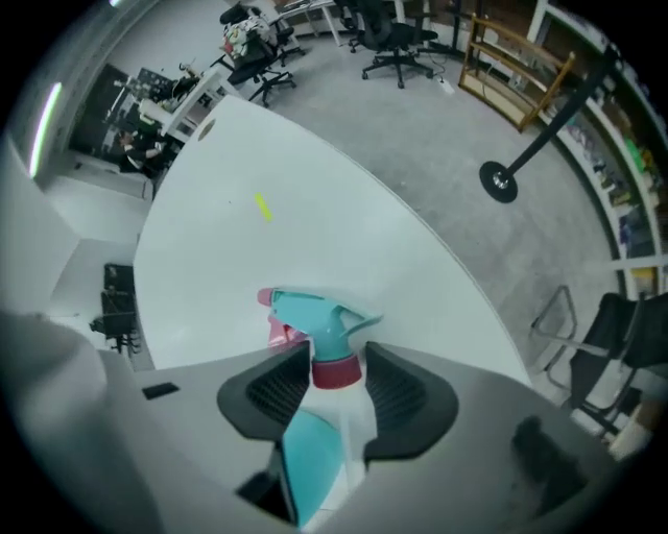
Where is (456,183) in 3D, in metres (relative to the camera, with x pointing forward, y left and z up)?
(0.871, -0.843, 0.600)

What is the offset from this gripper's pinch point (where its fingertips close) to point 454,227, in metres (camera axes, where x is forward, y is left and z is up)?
(0.773, -0.781, 0.318)

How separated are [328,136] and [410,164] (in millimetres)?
751

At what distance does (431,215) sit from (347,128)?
1.02 m

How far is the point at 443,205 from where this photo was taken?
902mm

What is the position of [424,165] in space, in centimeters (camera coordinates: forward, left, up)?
(93.3, -63.1, 74.4)

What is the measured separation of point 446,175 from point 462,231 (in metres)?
0.42

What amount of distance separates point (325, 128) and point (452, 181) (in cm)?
115.9

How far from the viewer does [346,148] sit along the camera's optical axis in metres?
1.10

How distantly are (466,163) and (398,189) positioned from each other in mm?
590

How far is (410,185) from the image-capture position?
3.154 feet

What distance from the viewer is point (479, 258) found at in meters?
0.83

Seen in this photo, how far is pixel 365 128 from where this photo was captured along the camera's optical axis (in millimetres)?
1052

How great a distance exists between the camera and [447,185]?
0.89 meters

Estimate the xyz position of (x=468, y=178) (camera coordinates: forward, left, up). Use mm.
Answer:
(844, -942, 642)

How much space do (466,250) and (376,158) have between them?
91.9cm

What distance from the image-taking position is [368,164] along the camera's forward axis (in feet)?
3.43

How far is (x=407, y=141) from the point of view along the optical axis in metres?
0.96

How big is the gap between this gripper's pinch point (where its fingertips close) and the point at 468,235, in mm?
1180

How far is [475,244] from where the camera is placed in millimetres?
837
